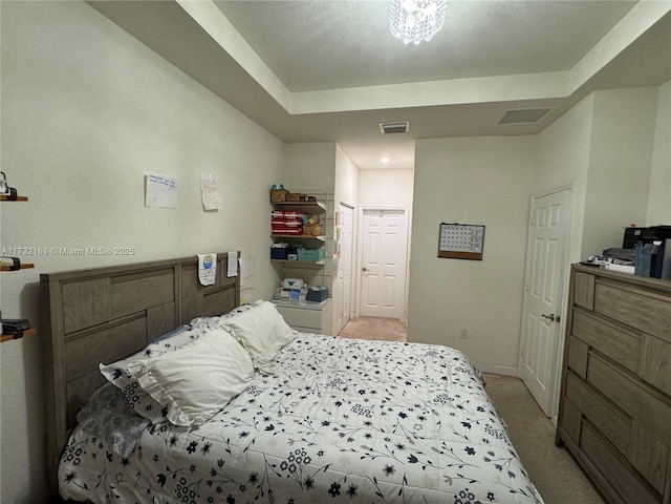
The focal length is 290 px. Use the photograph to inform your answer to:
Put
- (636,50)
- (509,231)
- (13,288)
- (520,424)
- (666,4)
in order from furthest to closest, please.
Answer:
(509,231), (520,424), (636,50), (666,4), (13,288)

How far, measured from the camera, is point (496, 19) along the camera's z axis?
5.68 ft

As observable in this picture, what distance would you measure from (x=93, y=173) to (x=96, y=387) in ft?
3.47

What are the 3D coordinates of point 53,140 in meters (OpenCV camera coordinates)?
(-1.25, -0.50, 1.31)

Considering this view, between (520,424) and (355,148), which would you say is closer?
(520,424)

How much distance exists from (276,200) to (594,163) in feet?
9.36

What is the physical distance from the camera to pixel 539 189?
3.00 metres

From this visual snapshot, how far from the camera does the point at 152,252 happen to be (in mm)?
1812

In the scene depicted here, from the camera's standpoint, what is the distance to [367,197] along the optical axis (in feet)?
16.6

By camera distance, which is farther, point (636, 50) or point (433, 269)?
point (433, 269)

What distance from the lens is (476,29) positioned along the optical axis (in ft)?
5.97

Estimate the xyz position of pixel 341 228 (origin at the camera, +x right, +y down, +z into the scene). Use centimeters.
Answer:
(8, -33, 412)

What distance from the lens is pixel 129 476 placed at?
4.17 ft

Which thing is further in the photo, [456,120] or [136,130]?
[456,120]

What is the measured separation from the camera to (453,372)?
6.16ft

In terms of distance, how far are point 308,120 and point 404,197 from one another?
98.7 inches

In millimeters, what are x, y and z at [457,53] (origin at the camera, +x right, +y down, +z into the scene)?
(853, -1388, 2059)

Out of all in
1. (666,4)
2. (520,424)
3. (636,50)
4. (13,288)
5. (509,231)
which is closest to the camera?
(13,288)

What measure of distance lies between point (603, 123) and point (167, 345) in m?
3.25

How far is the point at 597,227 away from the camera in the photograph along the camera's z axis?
7.17ft

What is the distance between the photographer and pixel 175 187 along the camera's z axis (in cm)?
197

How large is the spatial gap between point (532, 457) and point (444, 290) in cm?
168

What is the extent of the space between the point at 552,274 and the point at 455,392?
1725mm
